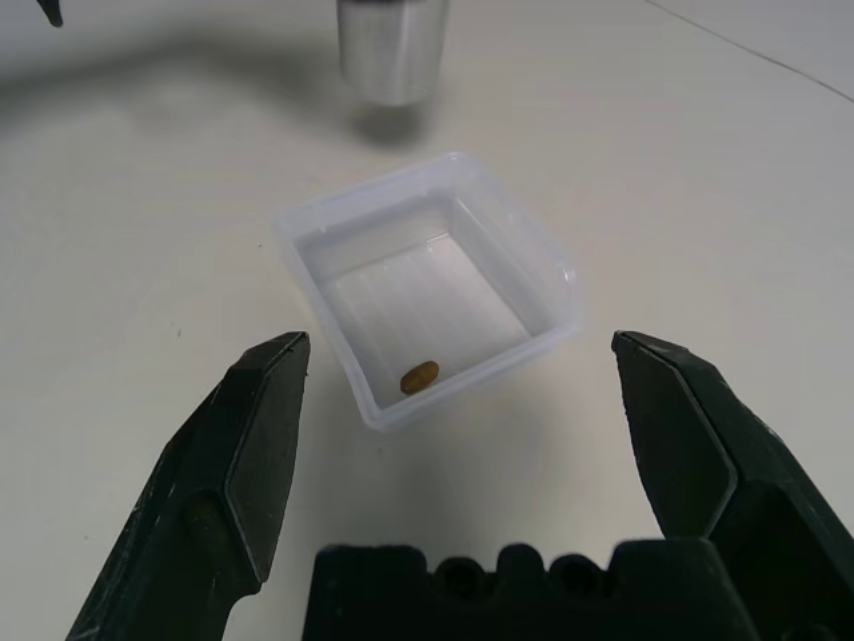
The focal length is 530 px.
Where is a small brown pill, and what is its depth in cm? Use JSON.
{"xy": [422, 374], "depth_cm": 23.3}
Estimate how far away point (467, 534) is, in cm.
19.8
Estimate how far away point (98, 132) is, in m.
0.38
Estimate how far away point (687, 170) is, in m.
0.34
